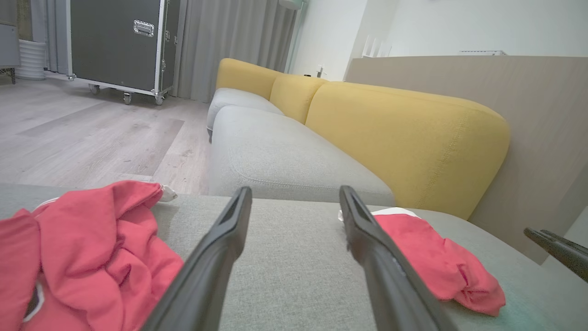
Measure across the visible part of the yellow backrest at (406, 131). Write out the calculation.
Actual size ≈ 40.8 cm
Endpoints: (394, 195), (415, 91)
Size in pixels = √((415 − 394)² + (195 − 91)²) = 106 px
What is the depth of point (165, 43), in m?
2.08
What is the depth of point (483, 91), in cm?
85.8
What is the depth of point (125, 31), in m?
1.79
